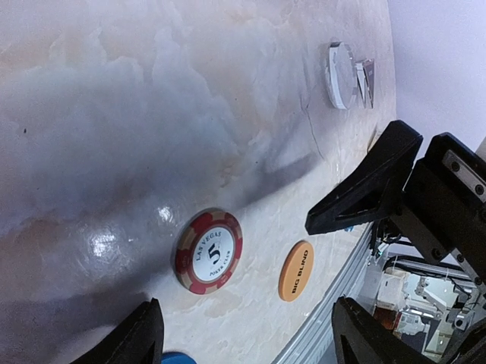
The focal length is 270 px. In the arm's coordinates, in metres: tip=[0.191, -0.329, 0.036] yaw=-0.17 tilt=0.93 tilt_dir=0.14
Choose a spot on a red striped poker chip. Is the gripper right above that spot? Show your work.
Red striped poker chip: at (209, 246)
Spot straight below the gripper: (196, 289)
Gap right in the image: about 0.010 m
Gap up in the image: about 0.018 m
Image right, in the arm's axes = (cos(yaw), sin(yaw)) = (cos(-0.17), sin(-0.17)) = (0.986, -0.169)
Image up, in the arm's axes = (-sin(yaw), cos(yaw)) = (0.169, 0.986)
Move = gap right * image right + gap up * image up = 0.010 * (0.986, -0.169) + 0.018 * (0.169, 0.986) = (0.013, 0.016) m
Target = tip + move = (0.191, -0.329) + (0.013, 0.016) = (0.204, -0.313) m
Length of the move = sqrt(0.013^2 + 0.016^2) = 0.021 m
Lined up (within 0.02 m)? 0.021 >= 0.02, so no
